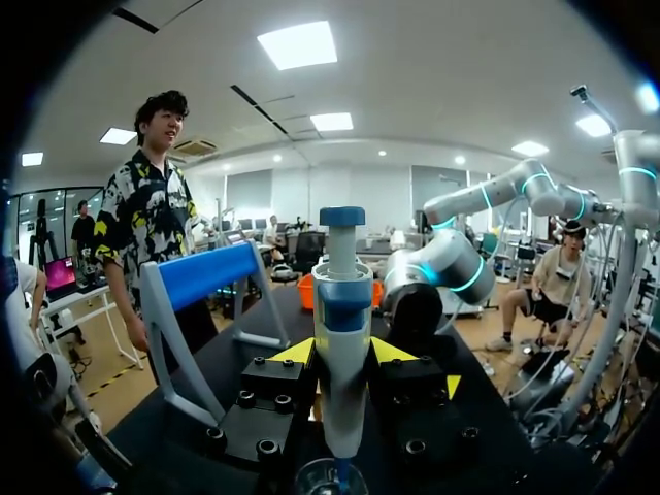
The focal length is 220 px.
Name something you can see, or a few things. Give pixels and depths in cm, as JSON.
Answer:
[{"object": "pipette", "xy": [343, 331], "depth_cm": 8.5}]

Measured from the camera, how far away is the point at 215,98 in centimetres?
176.6

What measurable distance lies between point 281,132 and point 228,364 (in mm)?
3846

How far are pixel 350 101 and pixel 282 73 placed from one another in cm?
104.3

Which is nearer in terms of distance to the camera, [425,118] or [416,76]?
[416,76]

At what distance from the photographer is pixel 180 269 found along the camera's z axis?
0.25m

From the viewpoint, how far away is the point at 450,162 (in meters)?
4.46

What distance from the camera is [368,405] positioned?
323mm

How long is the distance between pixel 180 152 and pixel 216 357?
4.46 metres

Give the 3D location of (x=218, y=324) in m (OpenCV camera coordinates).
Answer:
(-1.320, 0.719, 2.029)

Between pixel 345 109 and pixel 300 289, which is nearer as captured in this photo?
pixel 300 289

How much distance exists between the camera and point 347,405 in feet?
0.30

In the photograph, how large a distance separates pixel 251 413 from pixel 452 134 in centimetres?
425.3

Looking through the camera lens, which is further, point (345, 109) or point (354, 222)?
point (345, 109)

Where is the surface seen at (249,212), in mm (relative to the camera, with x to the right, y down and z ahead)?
(-2554, -1255, 5677)

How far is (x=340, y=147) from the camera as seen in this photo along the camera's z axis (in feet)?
13.20

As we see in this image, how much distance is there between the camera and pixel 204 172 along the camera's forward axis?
4.73 m

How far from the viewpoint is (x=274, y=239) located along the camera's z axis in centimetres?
472.5
